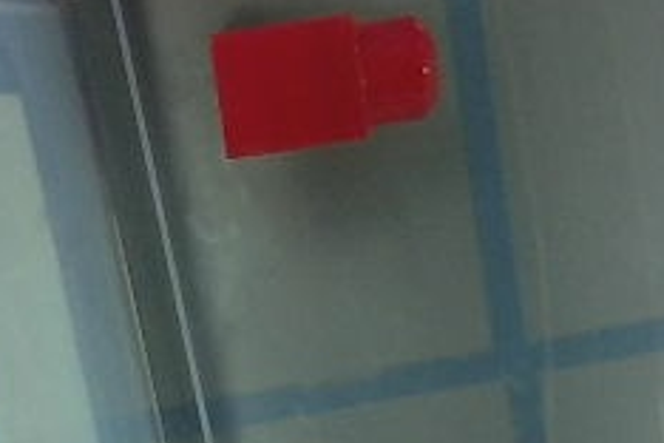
**Question:** Can you estimate how wide the red block at (x=313, y=83) actually is? No need to be exact. Tell me briefly.
**Answer:** Just about 29 mm.

**Question:** Find the depth of the red block at (x=313, y=83). No need to be exact. Answer in a sentence.
**Answer:** That's 329 mm.

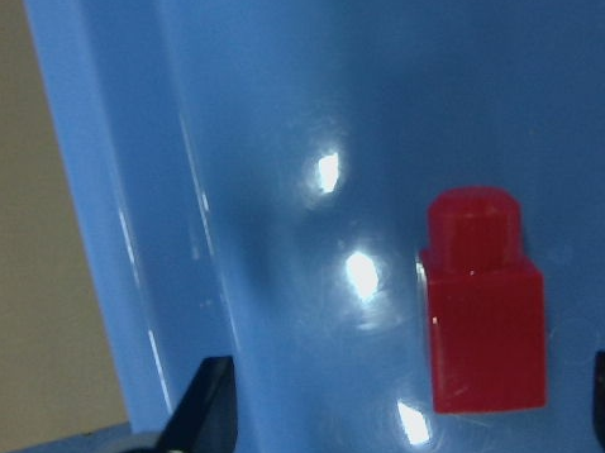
**Question:** Find the depth of the red block. No need to be exact. Answer in a sentence.
**Answer:** That's 159 mm.

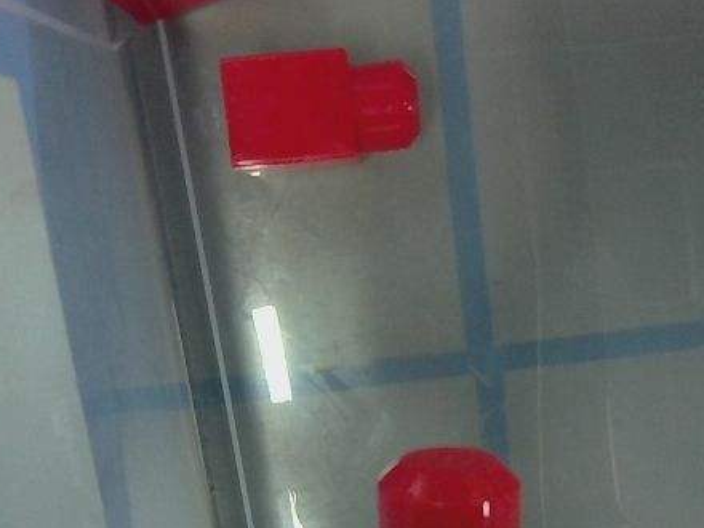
**Question:** Find the depth of the red block at (x=308, y=108). No need to be exact. Answer in a sentence.
**Answer:** That's 216 mm.

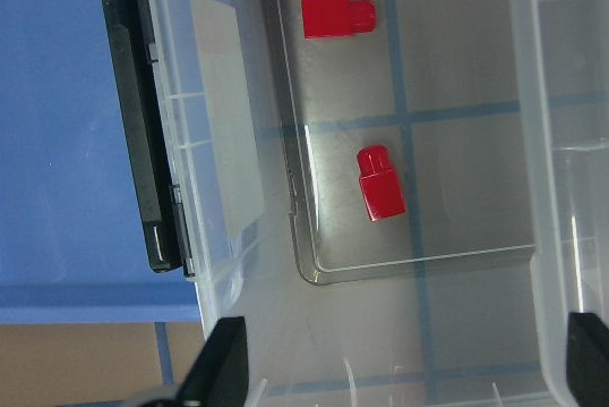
**Question:** Find the depth of the red block at (x=380, y=188). No need to be exact. Answer in a sentence.
**Answer:** That's 417 mm.

